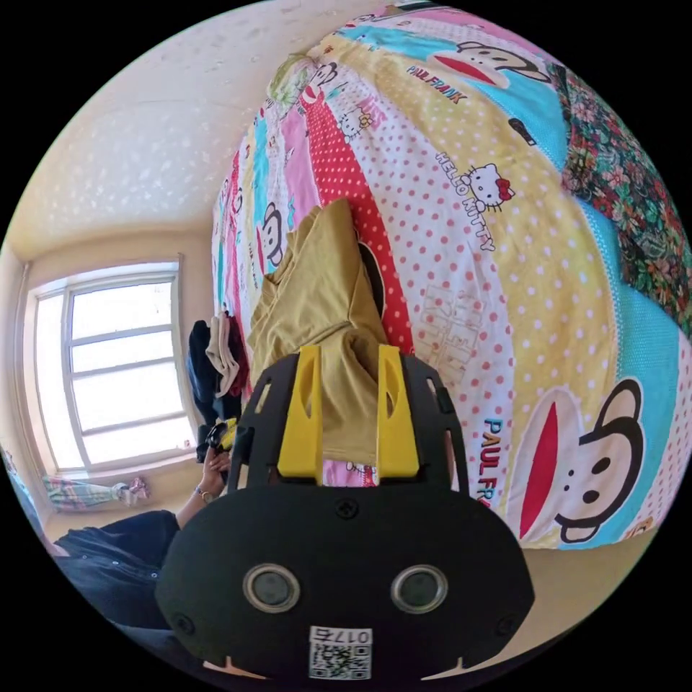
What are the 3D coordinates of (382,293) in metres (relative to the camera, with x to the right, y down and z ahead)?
(0.050, -0.088, 0.282)

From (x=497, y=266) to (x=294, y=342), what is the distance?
15.95 inches

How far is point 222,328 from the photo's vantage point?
81.5cm

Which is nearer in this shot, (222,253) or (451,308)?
(451,308)

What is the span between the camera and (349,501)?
0.153 ft

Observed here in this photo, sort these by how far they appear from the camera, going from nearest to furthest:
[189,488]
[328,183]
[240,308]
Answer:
[328,183] < [240,308] < [189,488]

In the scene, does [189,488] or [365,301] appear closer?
[365,301]

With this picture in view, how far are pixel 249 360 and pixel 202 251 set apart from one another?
5.853 ft

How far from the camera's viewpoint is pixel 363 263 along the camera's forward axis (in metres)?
0.295

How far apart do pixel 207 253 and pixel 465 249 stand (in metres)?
2.384

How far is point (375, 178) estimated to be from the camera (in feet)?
0.799

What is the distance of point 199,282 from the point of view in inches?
64.49

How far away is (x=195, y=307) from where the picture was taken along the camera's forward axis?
1.630 metres

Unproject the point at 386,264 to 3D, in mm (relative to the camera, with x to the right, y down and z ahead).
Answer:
(56, -129, 268)

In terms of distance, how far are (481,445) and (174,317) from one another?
2.367 meters

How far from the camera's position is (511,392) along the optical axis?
0.176 metres

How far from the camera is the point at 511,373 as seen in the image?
175 millimetres

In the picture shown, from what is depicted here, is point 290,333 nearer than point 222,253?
Yes

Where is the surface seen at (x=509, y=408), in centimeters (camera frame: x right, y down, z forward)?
(18.2, 6.1, 17.8)

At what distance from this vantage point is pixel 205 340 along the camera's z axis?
0.818m

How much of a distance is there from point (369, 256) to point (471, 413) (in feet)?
0.861

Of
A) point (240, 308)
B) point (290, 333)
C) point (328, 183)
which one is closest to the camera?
point (328, 183)

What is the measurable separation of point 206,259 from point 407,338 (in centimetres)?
230.6
